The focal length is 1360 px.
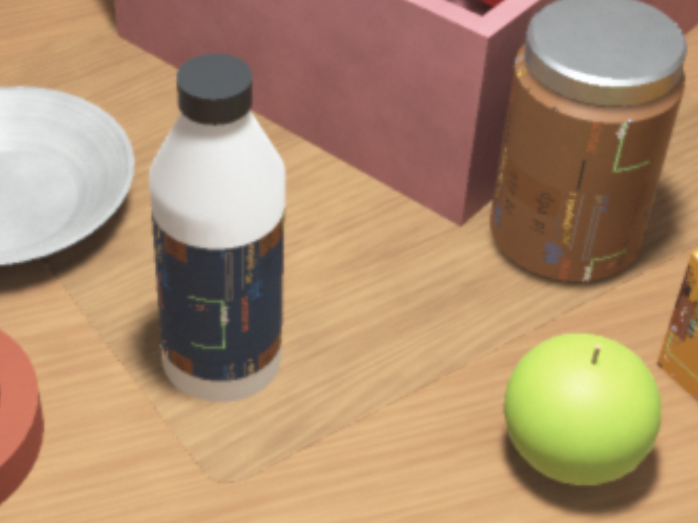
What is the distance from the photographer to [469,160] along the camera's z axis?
2.266 feet

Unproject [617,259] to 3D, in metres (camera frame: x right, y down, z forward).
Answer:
(0.130, -0.001, 0.686)

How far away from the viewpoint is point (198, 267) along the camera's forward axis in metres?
0.57

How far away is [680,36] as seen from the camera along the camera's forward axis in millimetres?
633

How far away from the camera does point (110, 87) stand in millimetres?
795

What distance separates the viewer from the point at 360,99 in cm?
71.9

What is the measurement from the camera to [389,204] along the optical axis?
0.73 metres

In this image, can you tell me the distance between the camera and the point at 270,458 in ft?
2.00

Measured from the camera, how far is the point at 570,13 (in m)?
0.64

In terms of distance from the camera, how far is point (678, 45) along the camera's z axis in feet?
2.06
